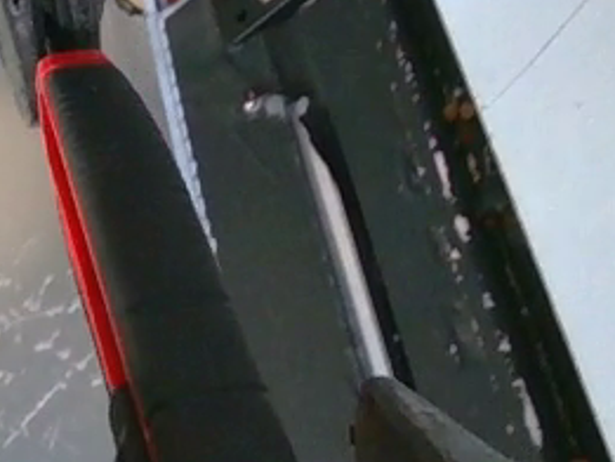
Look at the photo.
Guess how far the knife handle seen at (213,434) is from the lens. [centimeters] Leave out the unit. 13.2
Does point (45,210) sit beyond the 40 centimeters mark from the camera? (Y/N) Y
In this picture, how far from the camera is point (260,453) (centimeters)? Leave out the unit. 13.0
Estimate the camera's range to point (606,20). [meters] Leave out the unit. 0.375
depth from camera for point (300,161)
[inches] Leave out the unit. 17.6
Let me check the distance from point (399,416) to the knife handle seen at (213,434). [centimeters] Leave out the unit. 2.6
